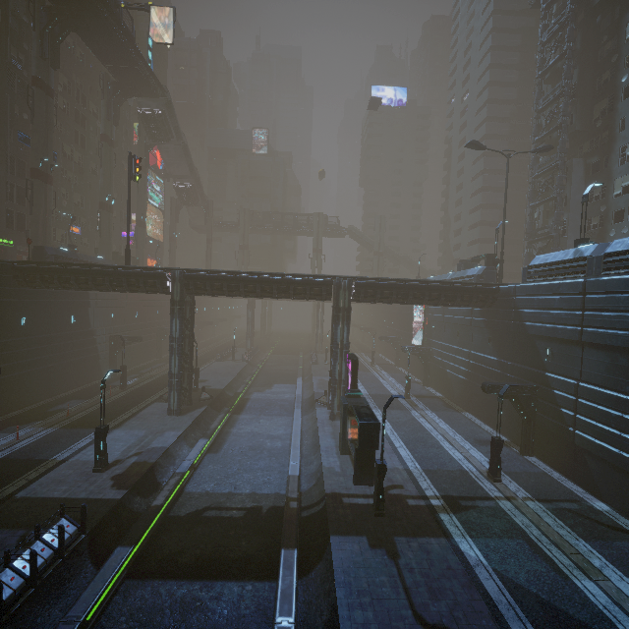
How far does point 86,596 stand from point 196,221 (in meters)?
69.6

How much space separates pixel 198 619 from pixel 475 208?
2573 inches

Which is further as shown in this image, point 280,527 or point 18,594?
point 280,527

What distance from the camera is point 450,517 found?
14922 mm

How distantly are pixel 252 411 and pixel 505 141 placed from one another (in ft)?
200

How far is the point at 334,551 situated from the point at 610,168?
42.6 meters

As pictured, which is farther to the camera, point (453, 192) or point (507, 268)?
point (453, 192)

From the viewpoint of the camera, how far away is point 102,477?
1695 centimetres

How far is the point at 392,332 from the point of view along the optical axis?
186ft

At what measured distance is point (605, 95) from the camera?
32.7 m

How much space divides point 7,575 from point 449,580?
1498 centimetres

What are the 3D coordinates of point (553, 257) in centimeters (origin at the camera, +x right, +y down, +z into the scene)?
(1629, -385, 2141)

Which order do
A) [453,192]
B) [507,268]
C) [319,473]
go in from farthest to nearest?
[453,192]
[507,268]
[319,473]

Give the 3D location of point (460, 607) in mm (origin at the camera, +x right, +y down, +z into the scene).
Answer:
(4836, 9722, 10422)

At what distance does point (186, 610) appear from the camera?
1102 cm

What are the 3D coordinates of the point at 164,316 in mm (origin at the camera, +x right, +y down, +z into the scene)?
(-25154, 412, 52781)

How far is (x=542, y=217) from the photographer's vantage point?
134 feet

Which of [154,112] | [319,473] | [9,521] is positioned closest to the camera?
[9,521]

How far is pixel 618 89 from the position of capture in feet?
103

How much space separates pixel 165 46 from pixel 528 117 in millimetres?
76753

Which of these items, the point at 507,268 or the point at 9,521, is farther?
the point at 507,268

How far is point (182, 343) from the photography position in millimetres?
25969

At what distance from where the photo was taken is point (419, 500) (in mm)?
16109
